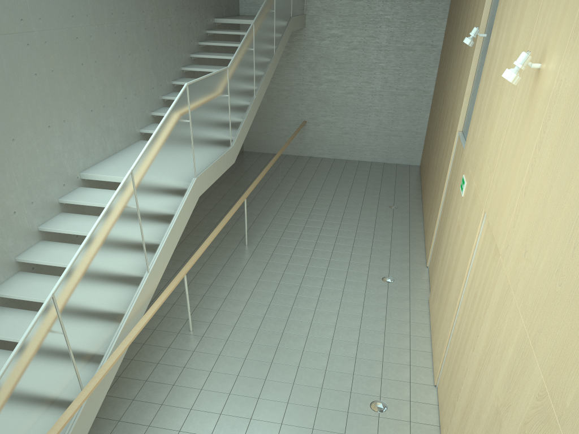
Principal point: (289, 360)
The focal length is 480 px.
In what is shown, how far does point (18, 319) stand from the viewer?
4.84 meters

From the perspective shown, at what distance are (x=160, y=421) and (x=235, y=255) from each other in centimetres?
387

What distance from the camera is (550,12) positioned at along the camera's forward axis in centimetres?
307

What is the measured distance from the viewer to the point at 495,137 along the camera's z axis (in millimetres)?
4129

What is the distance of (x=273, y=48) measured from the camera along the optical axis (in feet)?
28.4

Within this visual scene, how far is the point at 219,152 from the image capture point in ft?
21.7

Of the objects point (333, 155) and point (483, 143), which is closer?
point (483, 143)

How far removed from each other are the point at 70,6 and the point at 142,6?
190 centimetres

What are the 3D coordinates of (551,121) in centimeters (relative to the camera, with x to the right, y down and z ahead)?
(150, -137, 275)

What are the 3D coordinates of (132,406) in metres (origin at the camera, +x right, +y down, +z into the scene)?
(-1.64, 0.48, 5.03)

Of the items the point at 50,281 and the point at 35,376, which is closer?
the point at 35,376

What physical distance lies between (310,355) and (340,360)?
14.5 inches

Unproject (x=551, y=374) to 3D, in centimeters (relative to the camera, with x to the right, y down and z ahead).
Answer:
(123, 7, 225)

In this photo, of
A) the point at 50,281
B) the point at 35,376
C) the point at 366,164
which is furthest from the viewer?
the point at 366,164

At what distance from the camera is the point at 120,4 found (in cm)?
647

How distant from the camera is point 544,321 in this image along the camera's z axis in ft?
7.94

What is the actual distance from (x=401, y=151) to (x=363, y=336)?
8119mm

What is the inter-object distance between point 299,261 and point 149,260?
333 centimetres

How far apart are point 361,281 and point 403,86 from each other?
270 inches

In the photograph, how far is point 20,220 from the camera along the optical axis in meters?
5.22

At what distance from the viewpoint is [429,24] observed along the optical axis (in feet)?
34.8

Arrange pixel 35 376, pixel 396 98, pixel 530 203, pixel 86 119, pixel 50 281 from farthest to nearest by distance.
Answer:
1. pixel 396 98
2. pixel 86 119
3. pixel 50 281
4. pixel 35 376
5. pixel 530 203

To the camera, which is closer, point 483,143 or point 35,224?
point 483,143
